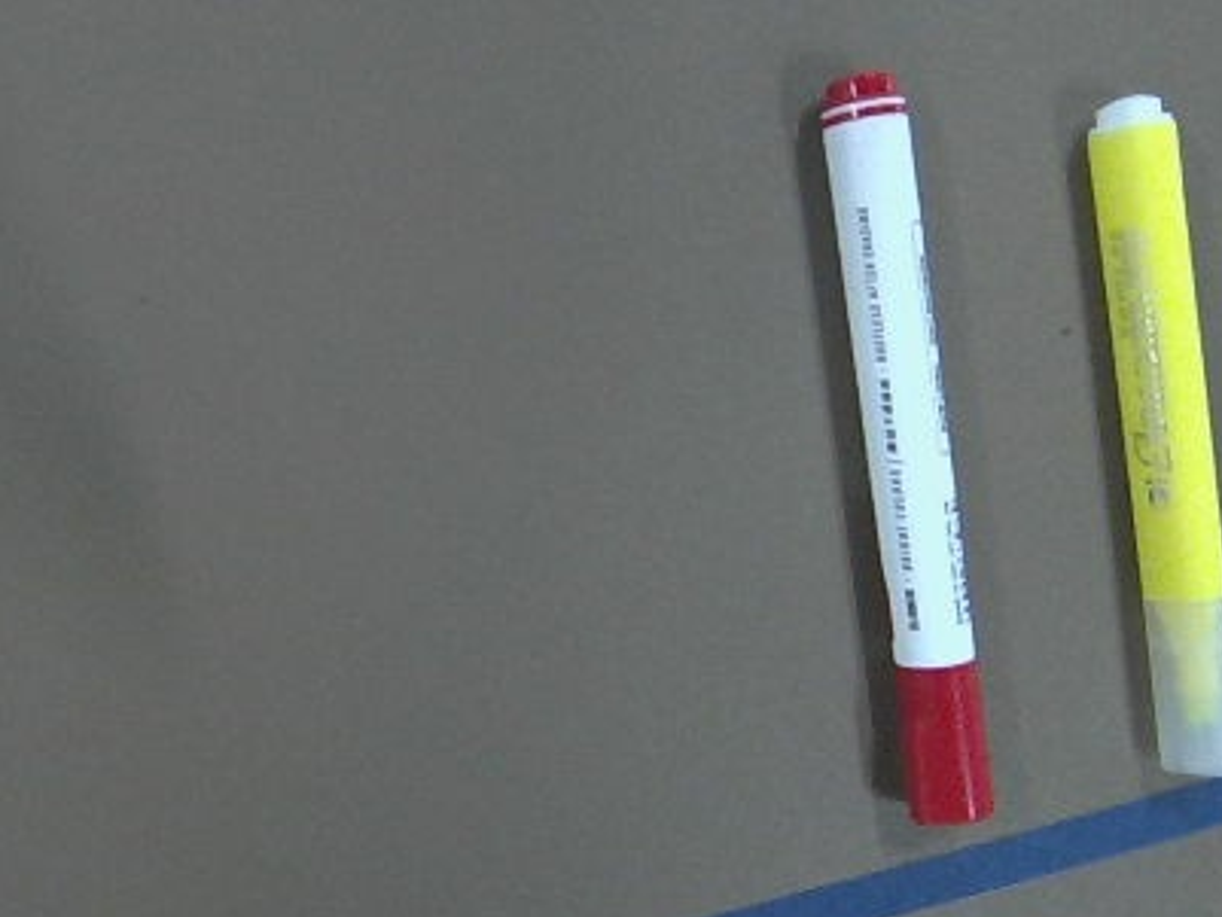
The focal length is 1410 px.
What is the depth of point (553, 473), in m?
0.27
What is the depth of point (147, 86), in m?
0.26
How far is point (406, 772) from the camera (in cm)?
27.4
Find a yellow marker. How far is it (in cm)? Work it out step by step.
Position in the image: (1135, 141)
Edge pixels: (1128, 99), (1204, 774)
Size in the image = √((1204 − 1128)² + (774 − 99)²) = 679 px
Actual size ≈ 13.2 cm
Distance from the camera = focal length × actual size ÷ size in the image = 1410 × 13.2 ÷ 679 = 27.4 cm
